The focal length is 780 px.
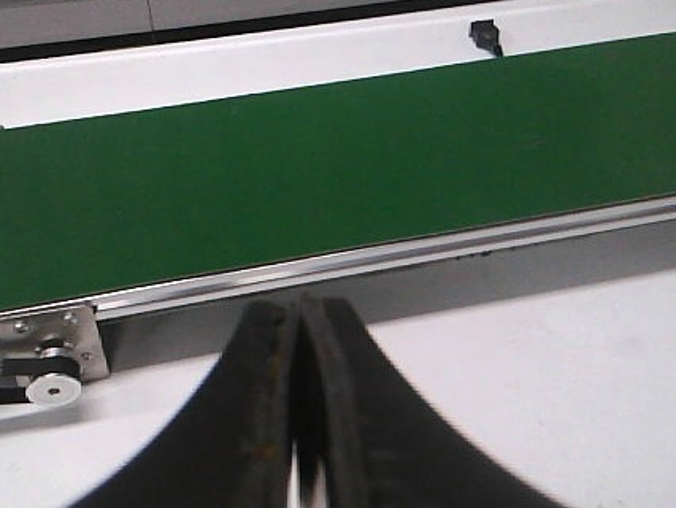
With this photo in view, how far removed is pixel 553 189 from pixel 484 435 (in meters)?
0.143

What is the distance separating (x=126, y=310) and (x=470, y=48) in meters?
0.401

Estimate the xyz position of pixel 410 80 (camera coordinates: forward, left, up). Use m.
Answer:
(0.525, -0.049, 0.118)

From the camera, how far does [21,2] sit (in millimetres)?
611

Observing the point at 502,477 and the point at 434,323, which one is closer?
the point at 502,477

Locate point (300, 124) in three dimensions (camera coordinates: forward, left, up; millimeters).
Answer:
(493, 24, 83)

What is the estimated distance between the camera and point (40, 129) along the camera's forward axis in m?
0.487

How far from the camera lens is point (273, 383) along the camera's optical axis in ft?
0.306

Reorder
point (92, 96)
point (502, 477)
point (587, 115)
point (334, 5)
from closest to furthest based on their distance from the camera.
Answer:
1. point (502, 477)
2. point (587, 115)
3. point (92, 96)
4. point (334, 5)

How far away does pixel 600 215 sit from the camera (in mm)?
451

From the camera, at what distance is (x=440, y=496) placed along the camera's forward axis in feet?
0.236

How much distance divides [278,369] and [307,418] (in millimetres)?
18

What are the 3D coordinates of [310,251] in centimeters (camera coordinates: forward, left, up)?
(42.5, 1.5, 0.1)

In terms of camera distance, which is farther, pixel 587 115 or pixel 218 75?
pixel 218 75

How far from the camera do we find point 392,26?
693 millimetres

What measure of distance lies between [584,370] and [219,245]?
0.718 ft

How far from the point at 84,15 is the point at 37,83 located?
71 mm

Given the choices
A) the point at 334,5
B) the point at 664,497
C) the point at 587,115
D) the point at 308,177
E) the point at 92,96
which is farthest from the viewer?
the point at 334,5

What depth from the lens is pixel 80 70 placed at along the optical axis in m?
0.641

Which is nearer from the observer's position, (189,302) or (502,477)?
(502,477)

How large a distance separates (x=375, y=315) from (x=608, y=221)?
0.479 ft

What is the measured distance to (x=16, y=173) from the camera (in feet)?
1.510

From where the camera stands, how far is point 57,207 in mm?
442
